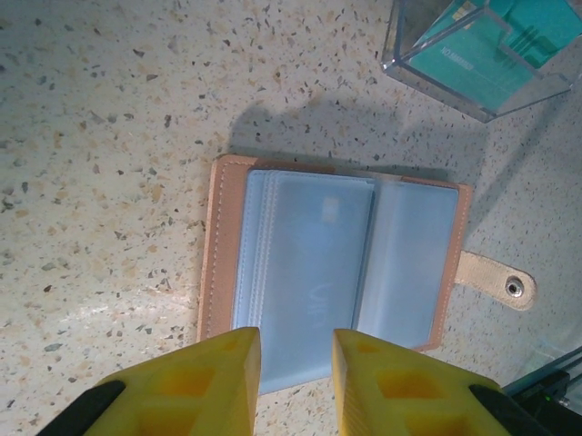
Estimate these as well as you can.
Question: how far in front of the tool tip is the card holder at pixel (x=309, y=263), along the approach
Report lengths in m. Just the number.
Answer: 0.059

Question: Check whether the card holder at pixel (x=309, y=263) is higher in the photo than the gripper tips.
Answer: yes

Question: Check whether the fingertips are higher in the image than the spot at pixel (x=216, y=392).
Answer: yes

